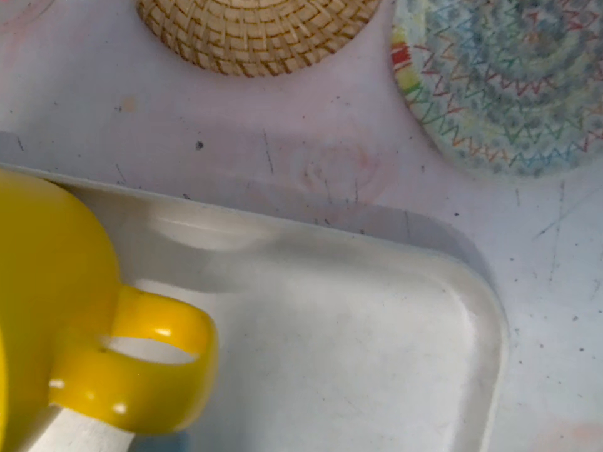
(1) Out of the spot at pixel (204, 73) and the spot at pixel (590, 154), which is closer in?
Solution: spot at pixel (204, 73)
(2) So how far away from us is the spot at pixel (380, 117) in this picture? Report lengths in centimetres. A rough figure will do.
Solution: 18
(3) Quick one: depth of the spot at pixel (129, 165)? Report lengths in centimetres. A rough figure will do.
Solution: 16
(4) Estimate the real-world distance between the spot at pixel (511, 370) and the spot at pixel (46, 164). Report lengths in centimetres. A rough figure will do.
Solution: 21
